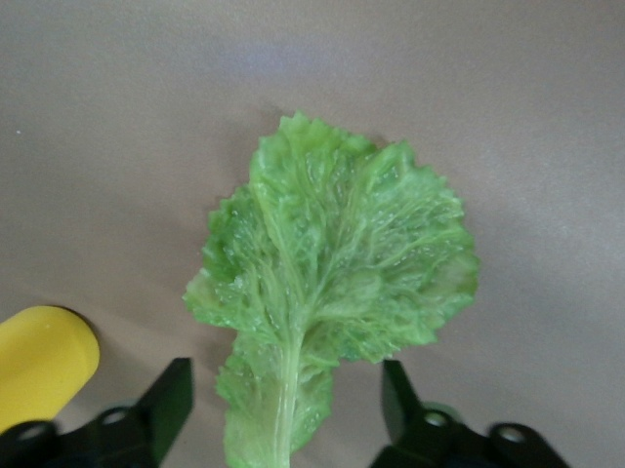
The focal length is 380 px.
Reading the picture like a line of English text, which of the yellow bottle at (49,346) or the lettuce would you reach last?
the lettuce

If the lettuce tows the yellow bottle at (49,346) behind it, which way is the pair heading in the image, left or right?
right

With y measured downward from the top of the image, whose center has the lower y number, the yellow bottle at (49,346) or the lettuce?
the lettuce

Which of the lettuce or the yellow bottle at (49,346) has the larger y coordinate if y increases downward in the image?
the yellow bottle

